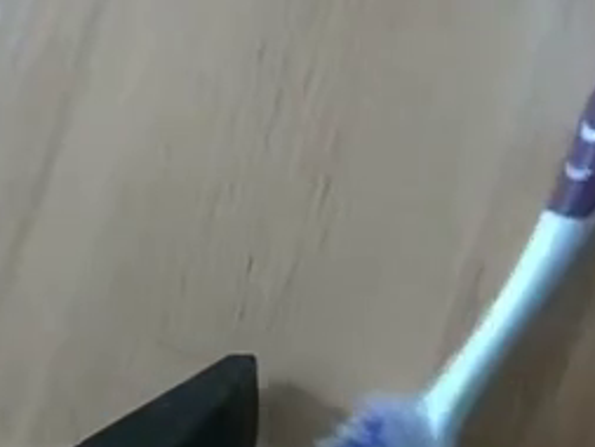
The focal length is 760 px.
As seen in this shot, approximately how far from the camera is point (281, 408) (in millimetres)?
109

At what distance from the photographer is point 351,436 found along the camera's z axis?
10.3 centimetres

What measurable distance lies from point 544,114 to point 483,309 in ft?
0.099

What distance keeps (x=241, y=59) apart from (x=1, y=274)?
48 mm

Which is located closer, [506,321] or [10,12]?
[506,321]

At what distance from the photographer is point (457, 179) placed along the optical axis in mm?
110

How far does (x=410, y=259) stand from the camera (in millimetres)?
109

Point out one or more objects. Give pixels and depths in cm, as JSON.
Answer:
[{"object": "purple toothbrush", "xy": [572, 196], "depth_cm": 10.1}]

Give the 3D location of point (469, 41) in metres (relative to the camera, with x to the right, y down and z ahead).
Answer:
(0.026, -0.027, 0.113)

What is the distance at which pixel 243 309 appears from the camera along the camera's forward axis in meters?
0.112

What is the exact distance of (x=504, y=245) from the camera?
10.8 centimetres

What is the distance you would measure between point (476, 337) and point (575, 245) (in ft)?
0.061

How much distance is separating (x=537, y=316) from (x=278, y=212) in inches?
1.59

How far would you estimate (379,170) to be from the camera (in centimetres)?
11.2

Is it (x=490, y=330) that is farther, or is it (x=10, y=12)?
(x=10, y=12)

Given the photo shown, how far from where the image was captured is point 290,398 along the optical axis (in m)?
0.109

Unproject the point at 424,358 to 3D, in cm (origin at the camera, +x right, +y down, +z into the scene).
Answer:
(1.8, 1.9, 10.7)
